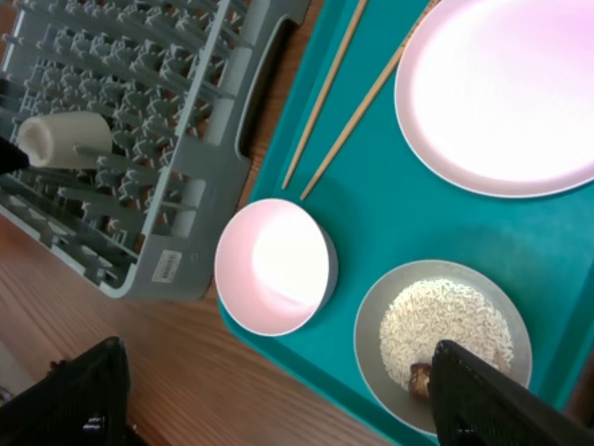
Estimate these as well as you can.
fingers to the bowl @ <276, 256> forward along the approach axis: 295 mm.
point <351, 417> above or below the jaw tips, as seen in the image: Below.
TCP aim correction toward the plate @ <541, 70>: Right by 201 mm, up by 27 mm.
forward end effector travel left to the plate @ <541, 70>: 273 mm.
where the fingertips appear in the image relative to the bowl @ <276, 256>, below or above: Below.
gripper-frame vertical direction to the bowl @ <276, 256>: Down.
